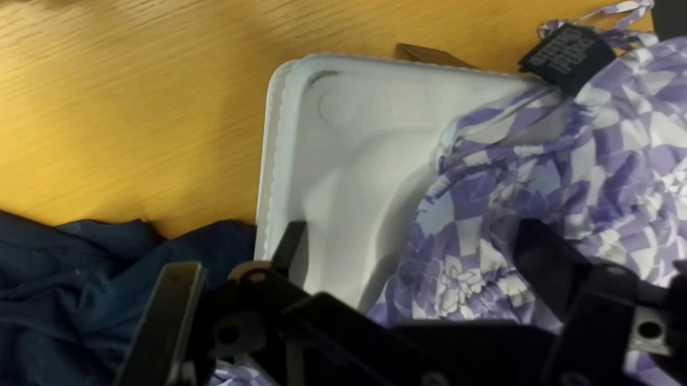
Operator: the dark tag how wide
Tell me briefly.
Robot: roughly 2.2 cm
